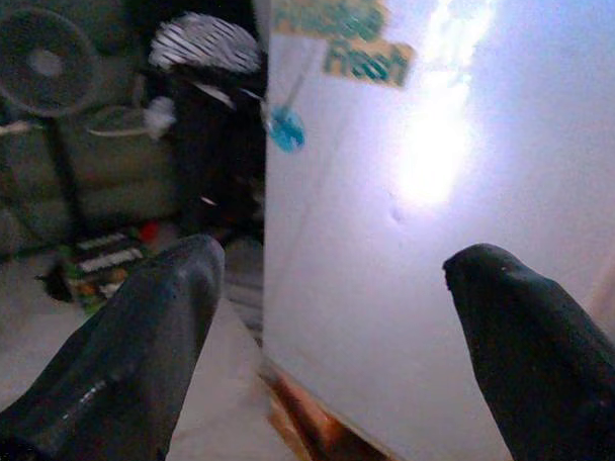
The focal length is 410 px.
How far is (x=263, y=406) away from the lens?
93.6 cm

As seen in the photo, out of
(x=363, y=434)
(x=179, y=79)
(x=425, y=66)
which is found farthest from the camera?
(x=179, y=79)

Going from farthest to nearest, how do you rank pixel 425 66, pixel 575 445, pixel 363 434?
1. pixel 363 434
2. pixel 425 66
3. pixel 575 445

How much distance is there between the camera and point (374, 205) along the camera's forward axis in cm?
52.1

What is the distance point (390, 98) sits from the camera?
457 mm

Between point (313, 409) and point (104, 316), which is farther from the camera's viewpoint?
point (313, 409)

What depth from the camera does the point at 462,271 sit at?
9.7cm

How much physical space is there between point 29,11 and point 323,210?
861 mm

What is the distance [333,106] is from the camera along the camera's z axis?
1.662 feet

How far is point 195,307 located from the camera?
0.083m

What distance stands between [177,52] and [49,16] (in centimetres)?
28.7

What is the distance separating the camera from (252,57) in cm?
115.2

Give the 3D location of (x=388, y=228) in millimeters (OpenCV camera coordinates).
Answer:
(102, -2, 517)

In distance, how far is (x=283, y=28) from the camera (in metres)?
0.510

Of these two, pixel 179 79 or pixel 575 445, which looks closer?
pixel 575 445

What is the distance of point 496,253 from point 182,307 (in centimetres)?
6.6

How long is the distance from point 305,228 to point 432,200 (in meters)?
0.208

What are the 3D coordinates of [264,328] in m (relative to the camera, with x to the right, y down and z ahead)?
(-0.081, 0.183, 0.771)

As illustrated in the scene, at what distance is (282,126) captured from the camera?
0.573 metres

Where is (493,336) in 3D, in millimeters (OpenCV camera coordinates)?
(38, 21, 84)

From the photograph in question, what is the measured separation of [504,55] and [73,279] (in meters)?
1.121

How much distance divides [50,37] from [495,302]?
3.858 feet

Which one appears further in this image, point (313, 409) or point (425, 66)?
point (313, 409)
